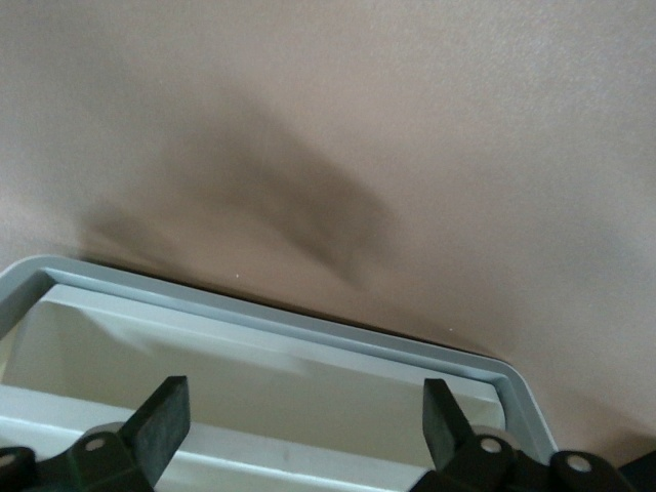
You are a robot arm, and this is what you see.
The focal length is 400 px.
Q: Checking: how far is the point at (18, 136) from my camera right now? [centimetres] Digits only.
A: 18.1
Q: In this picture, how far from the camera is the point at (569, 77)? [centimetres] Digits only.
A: 15.0
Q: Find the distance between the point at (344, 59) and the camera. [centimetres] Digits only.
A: 15.3
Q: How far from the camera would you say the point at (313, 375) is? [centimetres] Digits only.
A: 21.3
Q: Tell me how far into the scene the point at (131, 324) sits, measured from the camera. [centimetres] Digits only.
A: 20.2
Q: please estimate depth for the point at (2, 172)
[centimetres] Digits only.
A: 19.2
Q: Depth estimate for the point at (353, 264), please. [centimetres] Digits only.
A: 20.6
